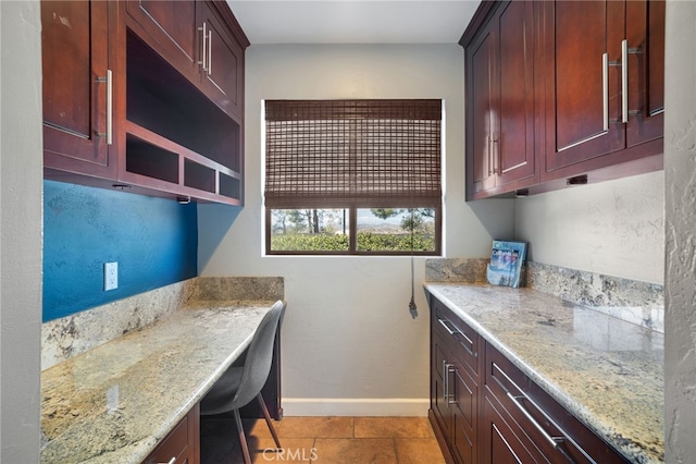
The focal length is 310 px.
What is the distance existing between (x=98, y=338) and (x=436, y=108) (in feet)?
7.54

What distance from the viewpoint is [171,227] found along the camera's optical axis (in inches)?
74.1

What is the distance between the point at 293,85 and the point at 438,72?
102 cm

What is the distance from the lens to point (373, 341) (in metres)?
2.19

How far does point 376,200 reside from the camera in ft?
7.20

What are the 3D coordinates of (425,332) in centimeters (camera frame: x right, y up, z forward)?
(54, -70, 218)

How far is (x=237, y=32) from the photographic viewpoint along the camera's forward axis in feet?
6.45

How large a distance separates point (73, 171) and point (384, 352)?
6.38ft

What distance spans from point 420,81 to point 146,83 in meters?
1.66

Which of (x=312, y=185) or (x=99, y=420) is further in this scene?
(x=312, y=185)

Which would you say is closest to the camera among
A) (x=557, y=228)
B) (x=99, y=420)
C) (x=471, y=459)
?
(x=99, y=420)

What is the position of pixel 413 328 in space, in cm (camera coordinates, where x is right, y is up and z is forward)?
(46, -67, 218)

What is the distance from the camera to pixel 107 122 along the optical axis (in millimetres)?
940

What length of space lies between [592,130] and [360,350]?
1786 millimetres

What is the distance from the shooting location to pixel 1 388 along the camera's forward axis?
35 cm

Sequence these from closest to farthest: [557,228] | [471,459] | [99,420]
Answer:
[99,420] → [471,459] → [557,228]

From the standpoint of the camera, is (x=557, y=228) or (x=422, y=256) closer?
(x=557, y=228)

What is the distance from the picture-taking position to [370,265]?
219cm

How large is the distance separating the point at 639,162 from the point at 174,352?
5.67ft

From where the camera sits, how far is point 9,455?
365 millimetres

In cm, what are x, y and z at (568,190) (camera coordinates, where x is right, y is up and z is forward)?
(119, 23, 170)

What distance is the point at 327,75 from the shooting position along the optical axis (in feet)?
7.17

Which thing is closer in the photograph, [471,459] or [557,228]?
[471,459]
